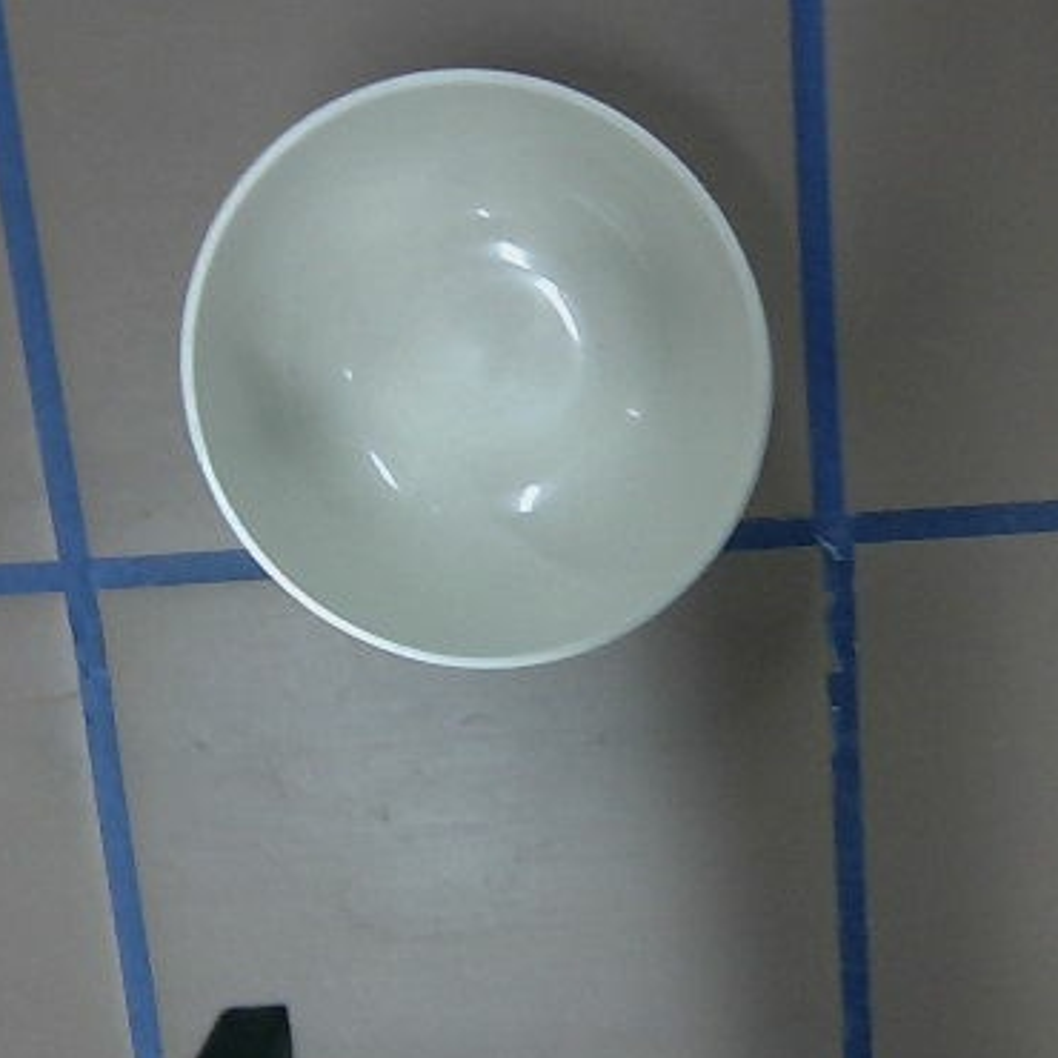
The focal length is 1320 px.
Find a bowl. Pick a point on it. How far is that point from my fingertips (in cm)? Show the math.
Where the fingertips would meet: pixel (690, 1025), depth ≈ 16.0 cm
Bowl: pixel (476, 353), depth ≈ 40.6 cm
Forward = object depth - fingertip depth = 40.6 - 16.0 = 24.6 cm
Right of the fingertips ≈ -4.8 cm
Down from the fingertips ≈ -11.7 cm
Straight-line distance = sqrt(forward^2 + right^2 + down^2) = sqrt(24.6^2 + (-4.8)^2 + (-11.7)^2) = 27.7 cm
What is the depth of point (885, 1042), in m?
0.451
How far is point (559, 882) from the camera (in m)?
0.439
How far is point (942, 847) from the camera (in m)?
0.436
